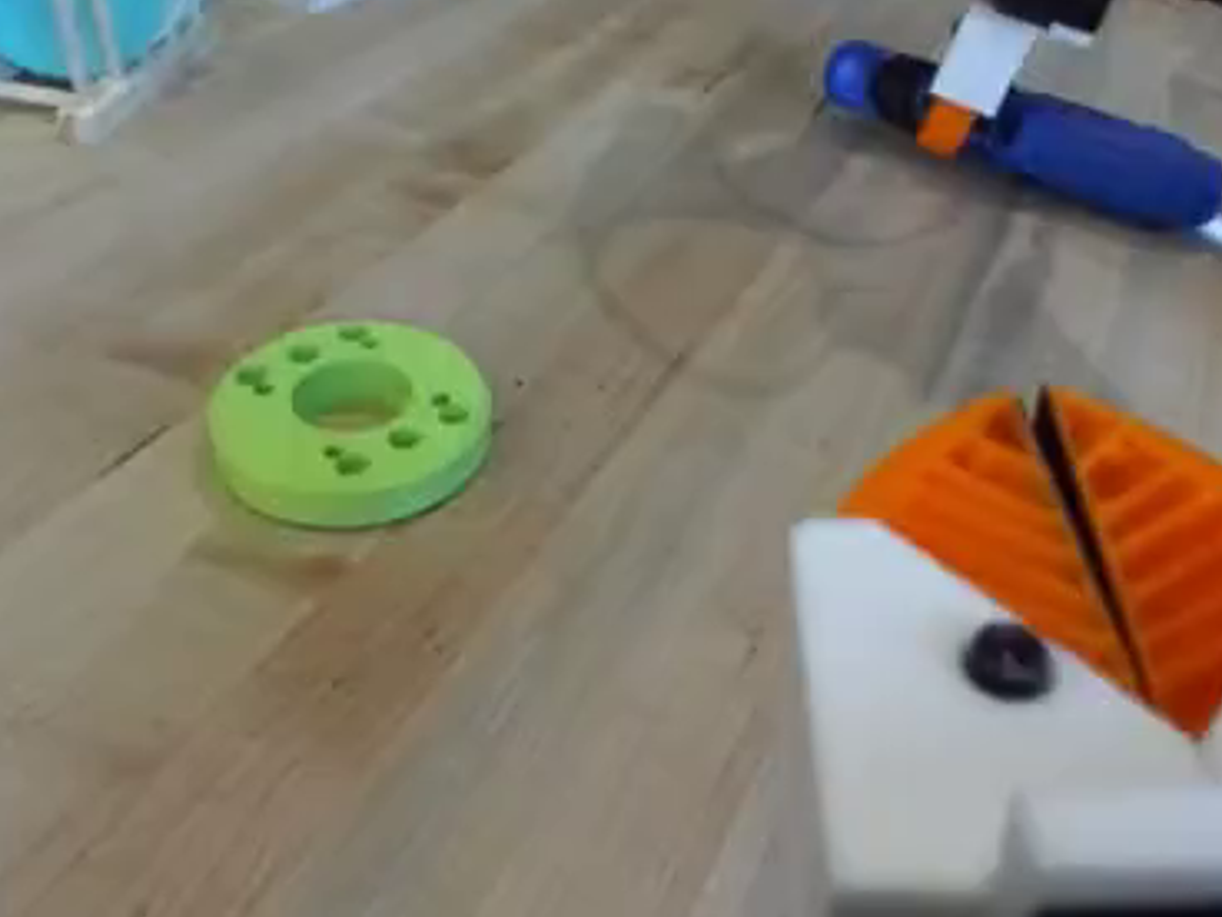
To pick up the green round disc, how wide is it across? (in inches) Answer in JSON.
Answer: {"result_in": 3.4}
